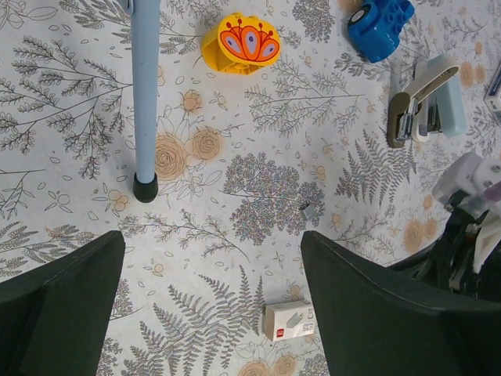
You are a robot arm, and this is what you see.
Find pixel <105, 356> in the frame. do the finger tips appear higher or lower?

The finger tips are higher in the frame.

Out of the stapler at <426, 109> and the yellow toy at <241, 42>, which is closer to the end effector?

The fingertips lie closer to one of the stapler at <426, 109> and the yellow toy at <241, 42>: the yellow toy.

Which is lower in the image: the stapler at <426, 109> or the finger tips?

The finger tips are lower in the image.

